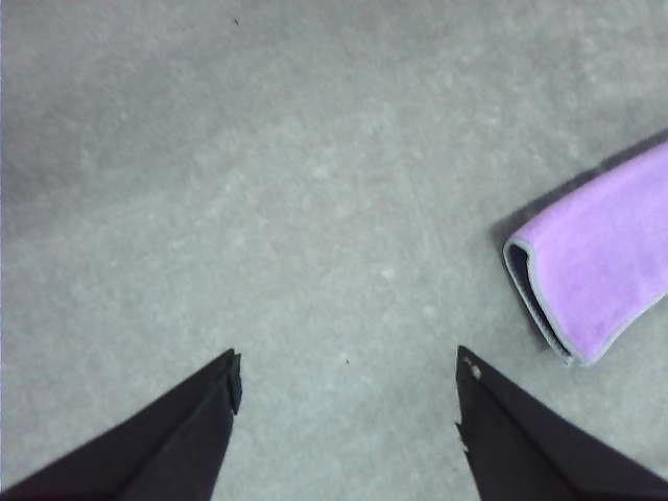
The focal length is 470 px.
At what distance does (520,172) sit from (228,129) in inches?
8.99

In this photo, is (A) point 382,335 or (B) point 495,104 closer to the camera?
(A) point 382,335

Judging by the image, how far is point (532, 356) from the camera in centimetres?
38.7

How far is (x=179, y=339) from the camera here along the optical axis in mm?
310

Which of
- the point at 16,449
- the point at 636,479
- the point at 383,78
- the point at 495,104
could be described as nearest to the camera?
the point at 636,479

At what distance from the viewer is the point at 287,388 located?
1.082 feet

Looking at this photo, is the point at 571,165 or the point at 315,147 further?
the point at 571,165

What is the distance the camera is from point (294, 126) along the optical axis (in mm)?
330

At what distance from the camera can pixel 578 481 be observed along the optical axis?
0.072 meters

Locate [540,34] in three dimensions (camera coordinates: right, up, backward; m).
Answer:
(0.156, 0.174, -0.386)

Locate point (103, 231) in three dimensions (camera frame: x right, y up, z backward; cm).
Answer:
(-15.2, 1.2, -29.7)

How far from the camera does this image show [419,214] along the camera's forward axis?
0.357m

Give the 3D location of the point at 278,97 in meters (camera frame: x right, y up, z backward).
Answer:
(-0.048, 0.105, -0.326)

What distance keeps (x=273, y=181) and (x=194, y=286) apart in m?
0.088

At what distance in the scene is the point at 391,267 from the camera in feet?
1.152

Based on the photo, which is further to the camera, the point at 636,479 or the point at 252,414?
the point at 252,414

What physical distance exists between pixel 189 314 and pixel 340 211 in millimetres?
124

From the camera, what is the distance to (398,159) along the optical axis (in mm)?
352

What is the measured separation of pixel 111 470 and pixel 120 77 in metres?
0.287

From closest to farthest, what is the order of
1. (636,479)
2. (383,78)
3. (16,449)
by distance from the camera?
(636,479) < (16,449) < (383,78)

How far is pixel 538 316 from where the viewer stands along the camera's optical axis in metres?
0.376

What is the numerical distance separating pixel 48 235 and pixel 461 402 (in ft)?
0.899

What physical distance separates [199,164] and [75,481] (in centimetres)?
26.5
